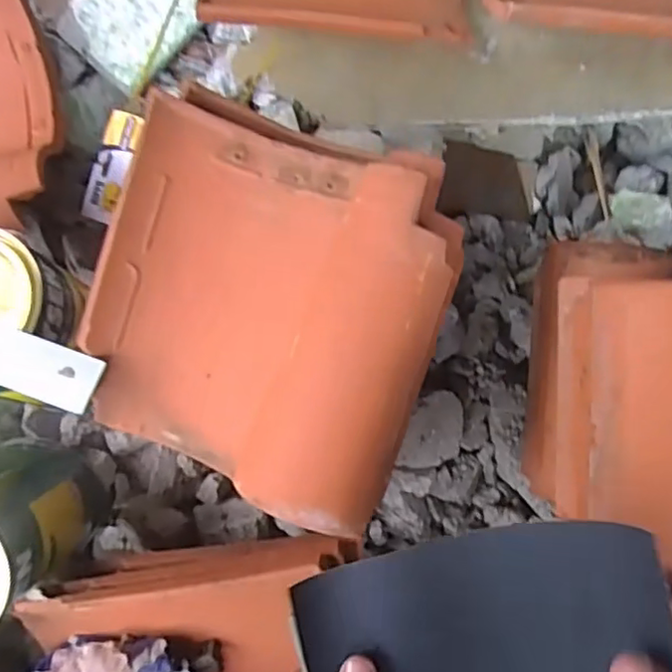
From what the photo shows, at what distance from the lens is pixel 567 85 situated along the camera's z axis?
0.773m

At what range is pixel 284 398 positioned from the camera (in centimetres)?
56.4

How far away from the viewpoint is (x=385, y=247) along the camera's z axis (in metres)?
0.531

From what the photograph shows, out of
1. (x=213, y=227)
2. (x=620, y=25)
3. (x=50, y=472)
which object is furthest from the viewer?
(x=50, y=472)

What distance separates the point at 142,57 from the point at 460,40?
0.424m

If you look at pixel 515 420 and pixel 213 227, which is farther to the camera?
pixel 515 420

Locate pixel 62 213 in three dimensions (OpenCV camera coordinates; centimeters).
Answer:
(-37.7, -16.9, 90.9)

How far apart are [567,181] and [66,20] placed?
2.306 ft

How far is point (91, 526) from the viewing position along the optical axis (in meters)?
0.796

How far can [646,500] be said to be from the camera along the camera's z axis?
0.439 meters

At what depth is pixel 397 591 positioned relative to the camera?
35.3 centimetres

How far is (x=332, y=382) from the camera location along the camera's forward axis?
1.779ft

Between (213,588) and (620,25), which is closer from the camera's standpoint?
(213,588)

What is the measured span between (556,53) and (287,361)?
1.849 ft

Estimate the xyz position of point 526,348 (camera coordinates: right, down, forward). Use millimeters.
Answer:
(245, 17, 749)

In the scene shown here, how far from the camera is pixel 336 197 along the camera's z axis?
0.579m

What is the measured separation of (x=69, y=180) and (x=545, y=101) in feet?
2.150

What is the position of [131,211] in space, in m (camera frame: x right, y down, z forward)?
(-0.187, -0.115, 0.599)

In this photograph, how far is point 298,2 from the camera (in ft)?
2.465

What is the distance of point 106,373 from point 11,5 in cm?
48.2

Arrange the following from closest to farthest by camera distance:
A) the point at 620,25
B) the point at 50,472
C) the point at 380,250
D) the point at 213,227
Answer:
the point at 380,250 → the point at 213,227 → the point at 620,25 → the point at 50,472

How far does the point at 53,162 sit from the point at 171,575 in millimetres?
594

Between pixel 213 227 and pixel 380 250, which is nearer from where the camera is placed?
pixel 380 250
